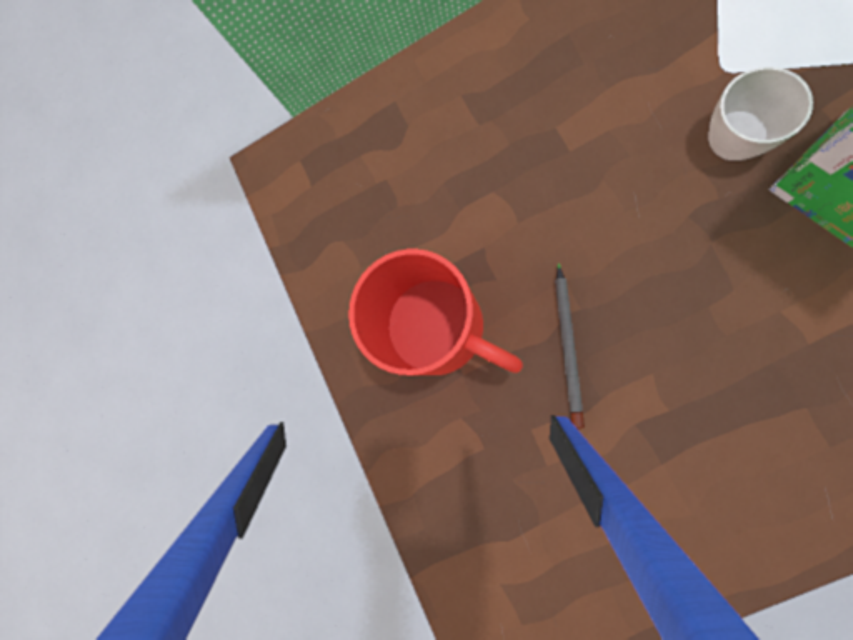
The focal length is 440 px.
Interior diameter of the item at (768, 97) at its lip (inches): 1.9
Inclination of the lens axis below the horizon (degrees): 76
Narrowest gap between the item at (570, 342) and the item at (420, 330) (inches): 1.6
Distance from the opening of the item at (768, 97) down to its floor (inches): 1.4
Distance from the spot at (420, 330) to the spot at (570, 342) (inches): 4.5
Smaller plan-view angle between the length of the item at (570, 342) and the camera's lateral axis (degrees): 86
